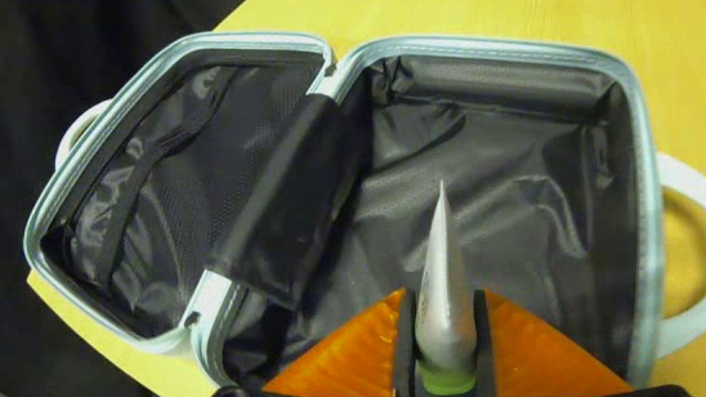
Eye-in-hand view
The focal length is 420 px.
[request] Tell me the distance from the viewpoint to the silver tube at pixel column 443, row 284. Answer in a sentence.
[reply] The camera sees the silver tube at pixel column 443, row 284 at a depth of 4.4 in.
[request] What is the depth value of the suitcase at pixel column 400, row 195? Answer in a sentence.
[reply] The suitcase at pixel column 400, row 195 appears at a camera distance of 11.8 in.
[request] Distance from camera to the surface at column 512, row 183: does it exceed 15 in? Write 1 for yes and 0 for no.
[reply] 0
[request] I'd like to know the distance between the suitcase at pixel column 400, row 195 and the surface at column 512, row 183. Answer in a sentence.
[reply] Between the suitcase at pixel column 400, row 195 and the surface at column 512, row 183, the distance is 3.2 in.
[request] Depth to the surface at column 575, row 108, please. Answer in a sentence.
[reply] The z-distance from the camera to the surface at column 575, row 108 is 11.0 in.
[request] Which has the larger depth value, the surface at column 384, row 361 or the surface at column 181, row 134? Answer in a sentence.
[reply] Of the surface at column 384, row 361 and the surface at column 181, row 134, the one sitting further away is the surface at column 181, row 134.
[request] Find the distance between the surface at column 658, row 143 and the camera. Answer in a sentence.
[reply] The picture puts the surface at column 658, row 143 at a depth of 10.7 in.
[request] Depth reading at the surface at column 594, row 388? Answer in a sentence.
[reply] From the viewpoint of this photo, the surface at column 594, row 388 is 3.0 in away.
